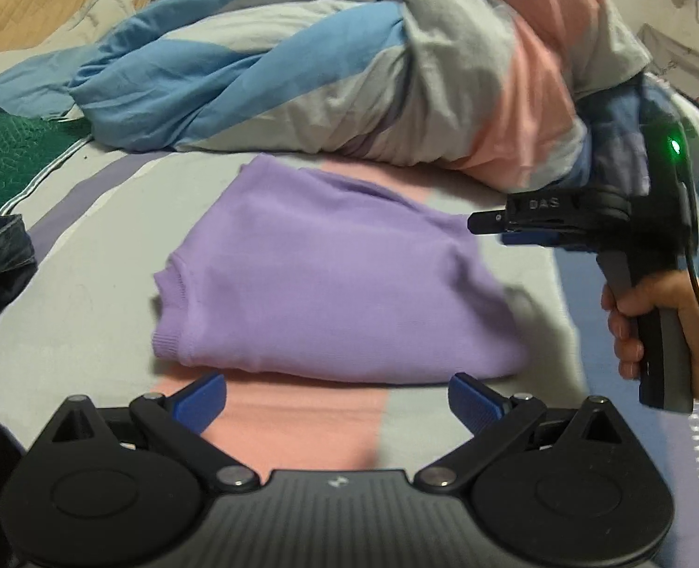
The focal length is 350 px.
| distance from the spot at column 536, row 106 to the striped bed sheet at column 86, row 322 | 18.3 inches |
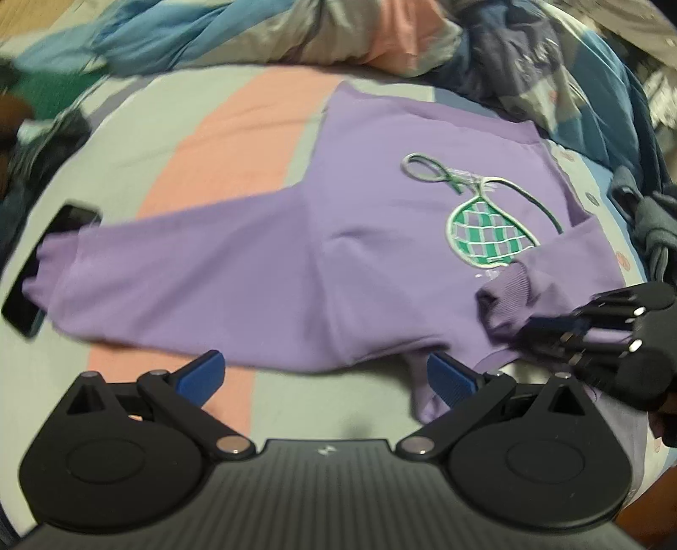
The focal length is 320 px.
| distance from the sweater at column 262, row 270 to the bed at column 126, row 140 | 11.5 inches |
